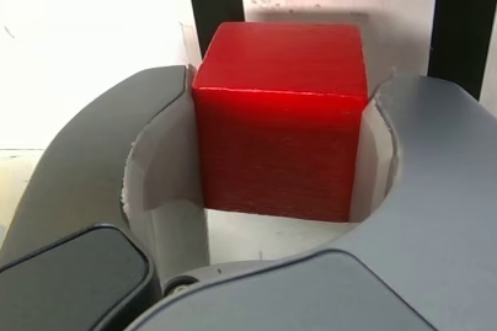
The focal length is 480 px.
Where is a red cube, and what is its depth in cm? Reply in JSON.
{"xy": [281, 121], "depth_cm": 11.1}
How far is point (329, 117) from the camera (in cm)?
10.8
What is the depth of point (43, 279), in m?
0.068
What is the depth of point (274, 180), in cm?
12.0
